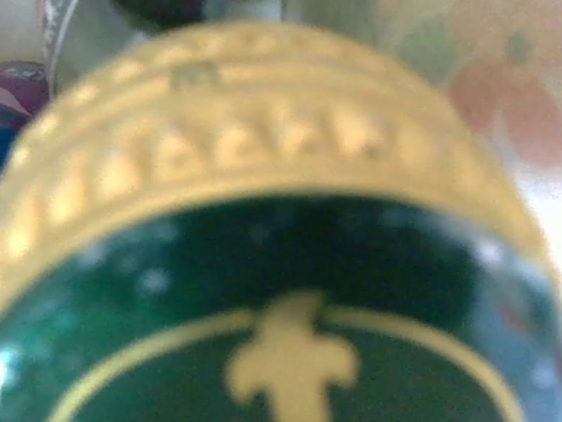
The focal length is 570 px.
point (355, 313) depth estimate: 0.056 m
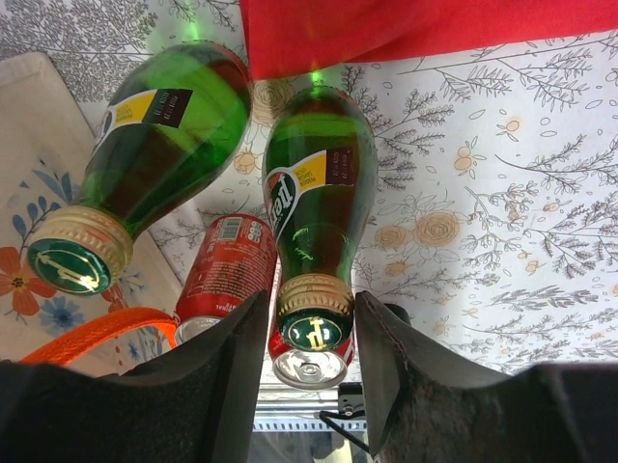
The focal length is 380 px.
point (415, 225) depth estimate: 0.333 m
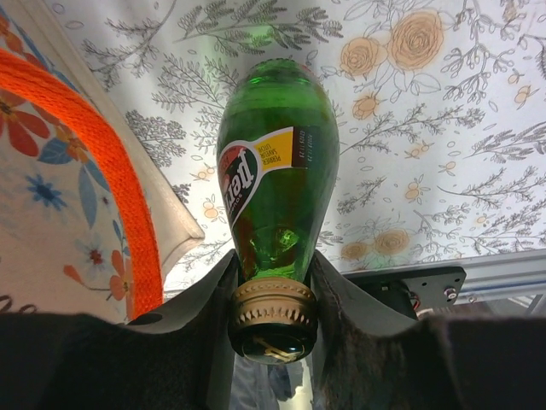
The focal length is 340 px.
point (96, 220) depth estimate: 0.182 m
